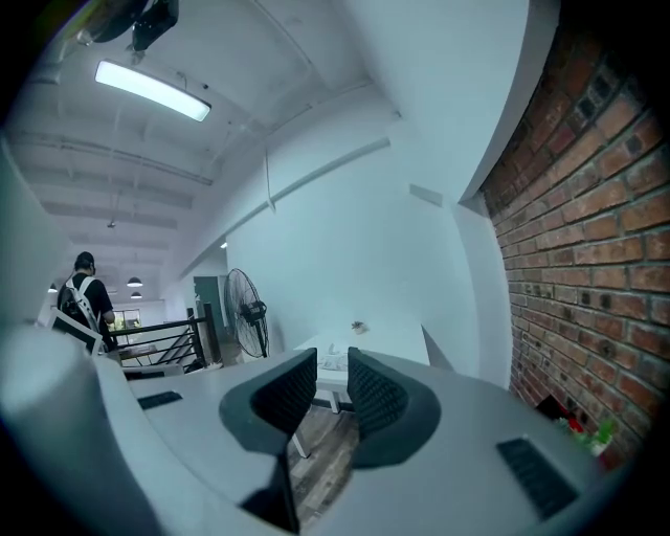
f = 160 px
[request] ok so the spot at (281, 244) and the spot at (449, 214), which one is further away from the camera in this shot
[reply] spot at (281, 244)
[request] Depth to the spot at (356, 161), please. (in cm) Just the number.
[reply] 111
[request] Determine the distance from the spot at (281, 244) to the spot at (449, 214). (in cm) Just the number.
[reply] 132
[request] closer one? the spot at (277, 153) / the spot at (381, 284)
[reply] spot at (381, 284)
[request] Depth estimate for the spot at (302, 229), please. (in cm) Just the number.
[reply] 132
[request] The spot at (306, 266) and the spot at (381, 284): distance? (in cm) Just the number.
[reply] 62
[request] Range to the spot at (306, 266)? (in cm) Just the number.
[reply] 129
